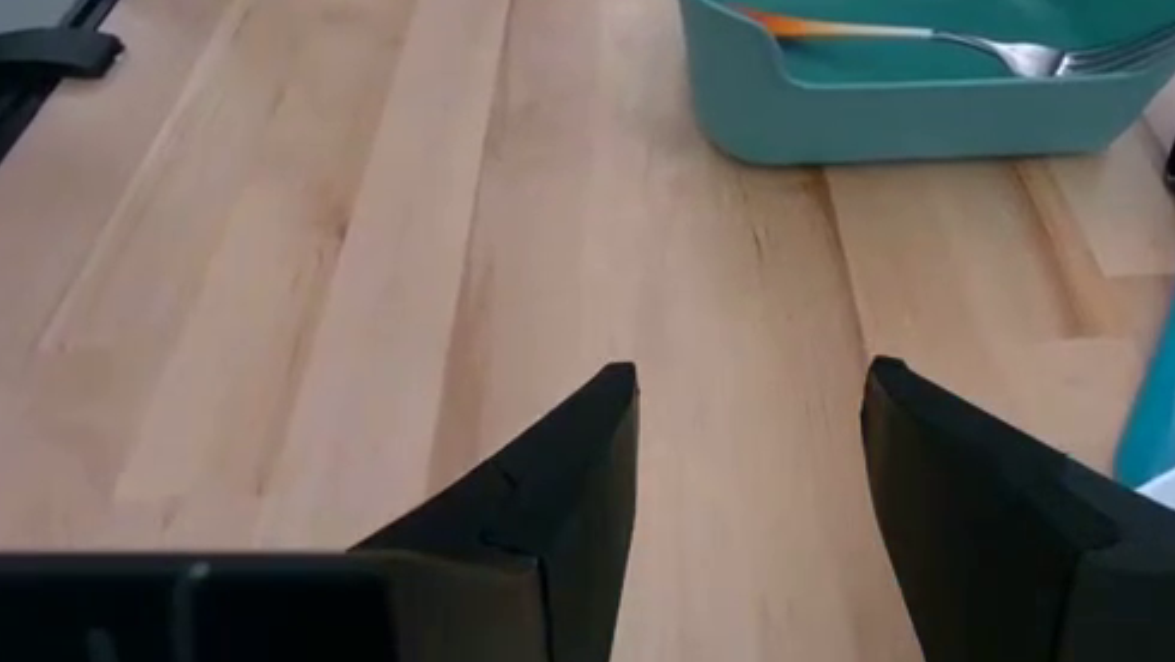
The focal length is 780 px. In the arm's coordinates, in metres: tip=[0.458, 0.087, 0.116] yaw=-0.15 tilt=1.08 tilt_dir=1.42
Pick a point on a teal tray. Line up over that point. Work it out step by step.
Teal tray: at (955, 104)
Going straight down, the gripper lands at: (726, 640)
Gap right in the image ≈ 0.084 m
Gap up in the image ≈ 0.164 m
Image right, in the arm's axes = (cos(yaw), sin(yaw)) = (cos(-0.15), sin(-0.15)) = (0.989, -0.149)
Image up, in the arm's axes = (-sin(yaw), cos(yaw)) = (0.149, 0.989)
Move = gap right × image right + gap up × image up = 0.084 × (0.989, -0.149) + 0.164 × (0.149, 0.989) = (0.108, 0.150) m
Goal = tip + move = (0.458, 0.087) + (0.108, 0.150) = (0.566, 0.237) m
Length of the move = √(0.108² + 0.150²) = 0.185 m
Lined up to begin with (within 0.02 m)? 0.185 ≥ 0.02, so no
